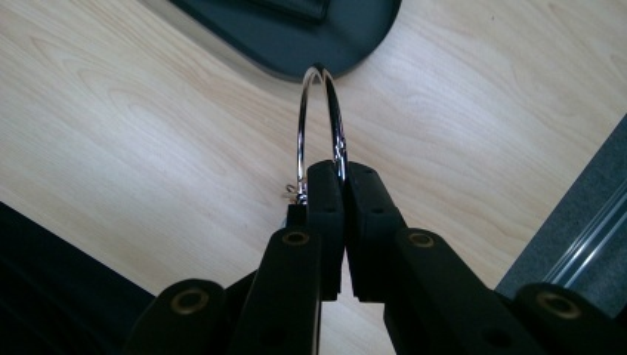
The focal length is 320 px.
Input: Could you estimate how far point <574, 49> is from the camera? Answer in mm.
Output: Approximately 291 mm
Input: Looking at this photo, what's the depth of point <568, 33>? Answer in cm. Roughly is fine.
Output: Approximately 29 cm
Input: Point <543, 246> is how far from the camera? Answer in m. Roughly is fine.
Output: Approximately 1.02 m
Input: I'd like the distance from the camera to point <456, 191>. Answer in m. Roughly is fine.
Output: Approximately 0.30 m
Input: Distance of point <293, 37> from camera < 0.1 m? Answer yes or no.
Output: No
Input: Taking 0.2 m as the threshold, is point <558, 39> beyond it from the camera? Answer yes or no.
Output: Yes
